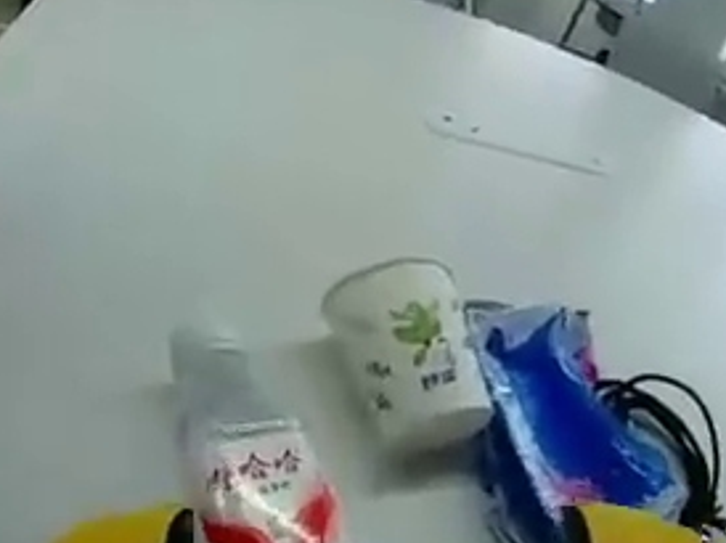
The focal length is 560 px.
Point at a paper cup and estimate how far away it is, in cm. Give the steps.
Pixel: (409, 348)
Edges: (347, 381), (471, 334)
Size in the image = √((471 - 347)² + (381 - 334)²) = 133 px
Physical size ≈ 6.2 cm
Depth = focal length × physical size / size in the image = 560 × 6.2 / 133 = 26.1 cm
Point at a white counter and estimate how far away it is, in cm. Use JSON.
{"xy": [178, 141], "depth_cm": 39.6}
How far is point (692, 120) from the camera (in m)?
1.290
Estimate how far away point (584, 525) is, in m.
0.086
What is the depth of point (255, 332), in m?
0.293
